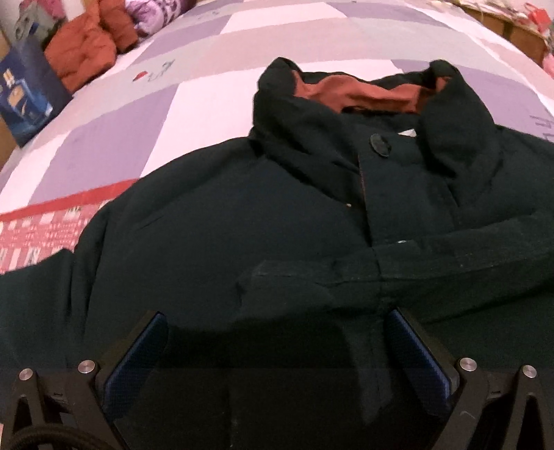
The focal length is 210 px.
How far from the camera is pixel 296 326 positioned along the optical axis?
93 mm

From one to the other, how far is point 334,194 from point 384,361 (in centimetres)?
9.7

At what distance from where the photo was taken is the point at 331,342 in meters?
0.089

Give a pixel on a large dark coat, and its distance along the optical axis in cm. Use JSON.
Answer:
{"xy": [224, 225], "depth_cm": 12.7}

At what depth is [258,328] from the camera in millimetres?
94

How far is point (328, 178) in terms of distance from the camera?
0.129 meters

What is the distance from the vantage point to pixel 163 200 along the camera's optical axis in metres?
0.138

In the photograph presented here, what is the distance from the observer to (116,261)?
0.413 ft

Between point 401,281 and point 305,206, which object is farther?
point 305,206

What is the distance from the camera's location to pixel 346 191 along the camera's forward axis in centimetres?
12.7

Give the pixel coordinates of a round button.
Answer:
(380, 145)

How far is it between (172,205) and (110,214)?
0.209 feet

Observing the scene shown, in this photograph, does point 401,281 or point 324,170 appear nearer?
point 401,281

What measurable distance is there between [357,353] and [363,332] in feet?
0.035

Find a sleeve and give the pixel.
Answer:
[449, 249]

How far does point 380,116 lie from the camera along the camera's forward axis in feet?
0.515

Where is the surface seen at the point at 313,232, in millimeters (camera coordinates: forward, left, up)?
(120, -23, 1)

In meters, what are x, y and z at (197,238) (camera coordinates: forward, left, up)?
(0.126, 0.044, -0.003)

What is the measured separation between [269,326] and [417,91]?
0.229 meters
